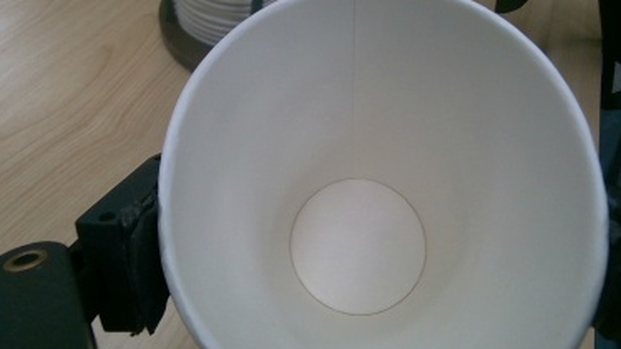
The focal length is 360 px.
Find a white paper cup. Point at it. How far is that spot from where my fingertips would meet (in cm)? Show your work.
Where the fingertips would meet: at (347, 165), depth ≈ 11.2 cm
White paper cup: at (377, 113), depth ≈ 11.8 cm
Ahead = object depth - fingertip depth = 11.8 - 11.2 = 0.6 cm
Right of the fingertips ≈ 1.0 cm
Down from the fingertips ≈ -1.7 cm
Straight-line distance = √(ahead² + right² + down²) = √(0.6² + 1.0² + (-1.7)²) = 2.1 cm
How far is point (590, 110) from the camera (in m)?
0.313
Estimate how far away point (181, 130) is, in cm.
7.5
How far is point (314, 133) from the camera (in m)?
0.125
